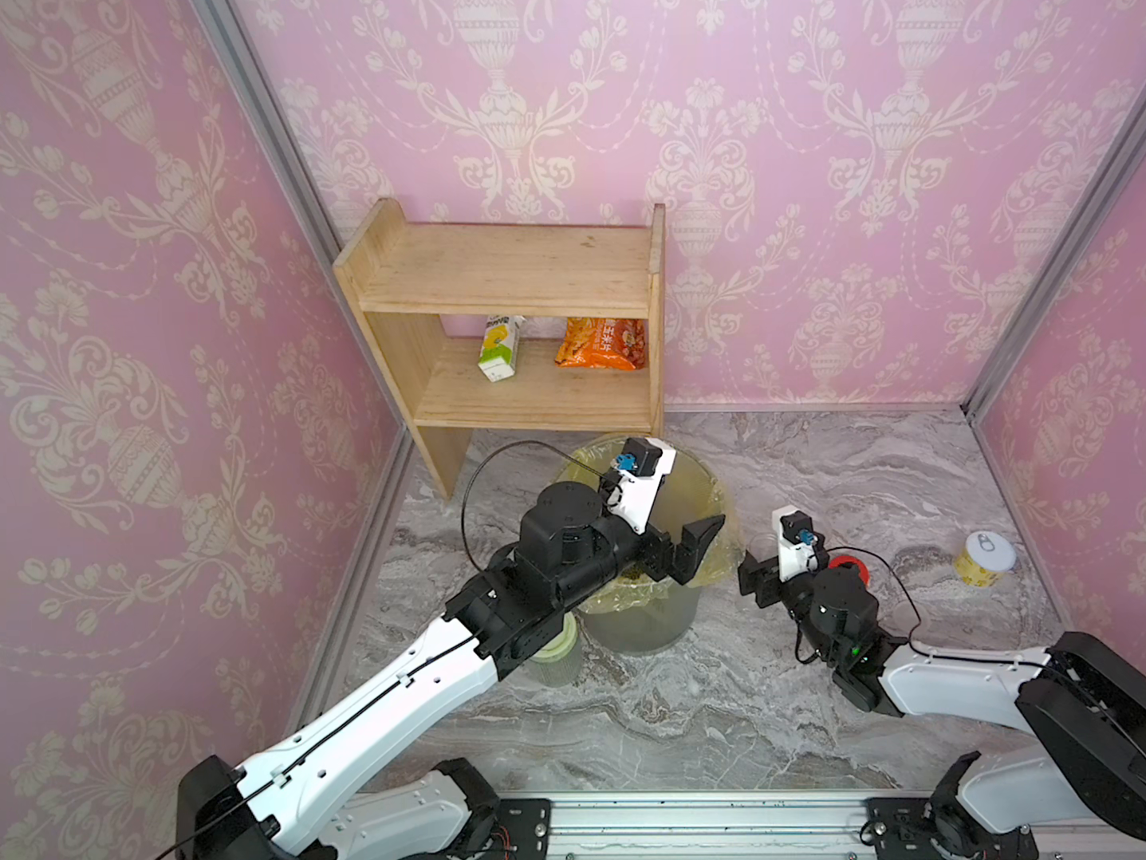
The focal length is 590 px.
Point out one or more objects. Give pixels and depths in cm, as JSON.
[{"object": "green-lidded clear jar", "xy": [559, 663], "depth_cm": 76.3}, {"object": "green white carton box", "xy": [498, 359], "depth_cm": 94.1}, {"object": "wooden two-tier shelf", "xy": [434, 381], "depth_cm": 97.9}, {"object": "mesh trash bin", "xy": [639, 610], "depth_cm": 67.6}]
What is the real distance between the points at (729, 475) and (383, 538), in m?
0.639
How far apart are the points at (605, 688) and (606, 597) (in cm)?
26.2
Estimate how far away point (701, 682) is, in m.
0.877
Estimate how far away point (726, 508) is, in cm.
75.2
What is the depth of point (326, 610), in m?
0.991
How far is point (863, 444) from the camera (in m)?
1.174
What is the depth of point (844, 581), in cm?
66.5
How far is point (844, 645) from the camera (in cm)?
66.0
